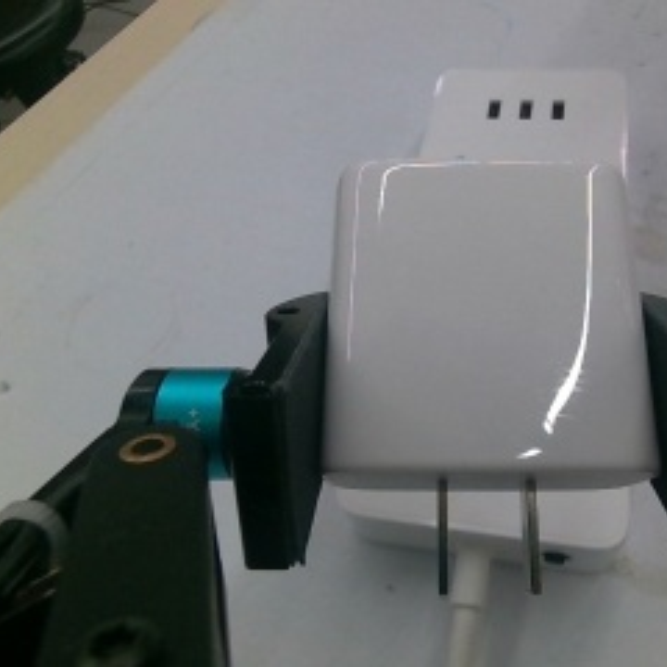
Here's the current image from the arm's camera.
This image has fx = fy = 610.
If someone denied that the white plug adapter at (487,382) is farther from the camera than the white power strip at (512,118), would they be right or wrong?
right
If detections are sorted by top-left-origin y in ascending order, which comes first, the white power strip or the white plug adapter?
the white power strip
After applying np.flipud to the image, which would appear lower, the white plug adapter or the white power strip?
the white power strip
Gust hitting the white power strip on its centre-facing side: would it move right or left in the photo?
right
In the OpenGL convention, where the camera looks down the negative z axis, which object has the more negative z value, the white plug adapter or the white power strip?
the white power strip
